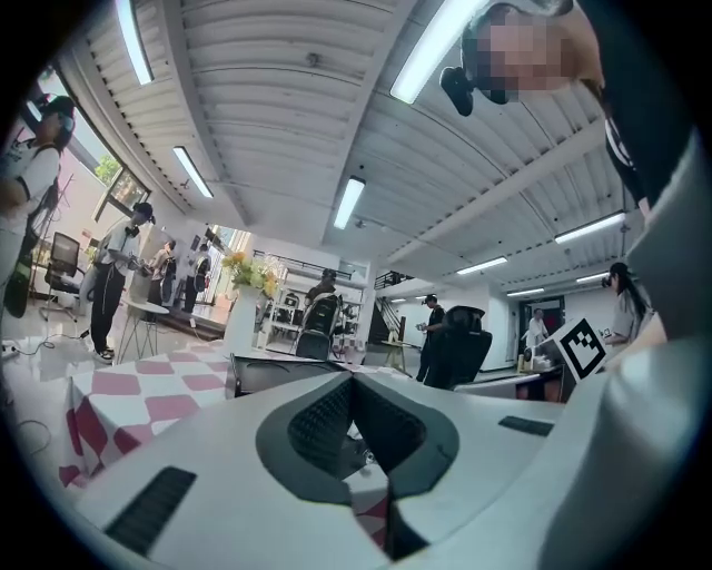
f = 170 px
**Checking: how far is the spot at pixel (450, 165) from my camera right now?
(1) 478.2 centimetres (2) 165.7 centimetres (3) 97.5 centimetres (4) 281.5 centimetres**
(2)

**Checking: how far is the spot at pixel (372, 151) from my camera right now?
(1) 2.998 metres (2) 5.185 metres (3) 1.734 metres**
(3)

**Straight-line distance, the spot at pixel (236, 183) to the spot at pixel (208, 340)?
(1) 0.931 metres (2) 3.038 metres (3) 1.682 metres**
(2)

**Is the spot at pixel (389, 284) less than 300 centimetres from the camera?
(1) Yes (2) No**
(2)

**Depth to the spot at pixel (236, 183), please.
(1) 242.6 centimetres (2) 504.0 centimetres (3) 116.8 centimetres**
(1)

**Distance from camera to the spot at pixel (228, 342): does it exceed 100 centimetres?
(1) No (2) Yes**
(1)

